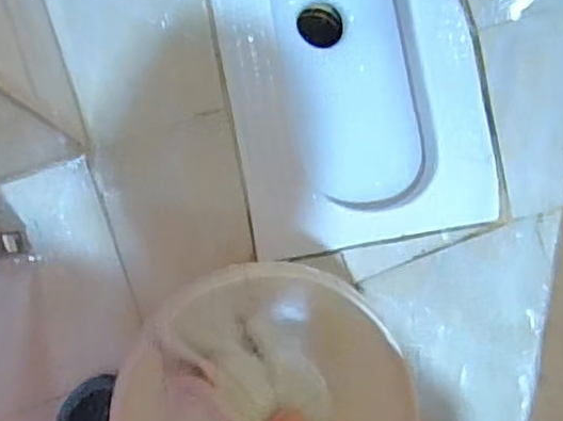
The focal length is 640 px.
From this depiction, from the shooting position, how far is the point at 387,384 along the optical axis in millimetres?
810

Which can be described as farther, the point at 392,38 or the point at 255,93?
the point at 392,38

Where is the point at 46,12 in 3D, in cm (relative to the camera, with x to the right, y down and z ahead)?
(-31.6, -26.7, 86.5)

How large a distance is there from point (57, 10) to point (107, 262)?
1.152 feet

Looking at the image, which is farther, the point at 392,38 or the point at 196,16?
the point at 392,38

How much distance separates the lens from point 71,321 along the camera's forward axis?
35.07 inches

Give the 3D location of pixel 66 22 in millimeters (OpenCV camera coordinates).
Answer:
(-293, -257, 878)

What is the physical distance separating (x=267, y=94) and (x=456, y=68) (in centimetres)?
29.3

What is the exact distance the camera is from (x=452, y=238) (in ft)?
3.12

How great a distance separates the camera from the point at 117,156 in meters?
0.89

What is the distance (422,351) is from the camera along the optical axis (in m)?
0.94

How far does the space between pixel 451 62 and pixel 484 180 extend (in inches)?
7.35

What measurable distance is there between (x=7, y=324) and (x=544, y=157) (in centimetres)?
81.6

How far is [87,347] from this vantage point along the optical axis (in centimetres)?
89.3

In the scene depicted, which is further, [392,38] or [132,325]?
[392,38]

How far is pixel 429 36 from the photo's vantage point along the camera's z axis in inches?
37.77

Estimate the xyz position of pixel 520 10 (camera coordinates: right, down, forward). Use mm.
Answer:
(366, -306, 960)

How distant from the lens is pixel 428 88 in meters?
0.97

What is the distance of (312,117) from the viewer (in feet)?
3.61

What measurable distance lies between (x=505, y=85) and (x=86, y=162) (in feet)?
2.07

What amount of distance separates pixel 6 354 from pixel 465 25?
0.81m
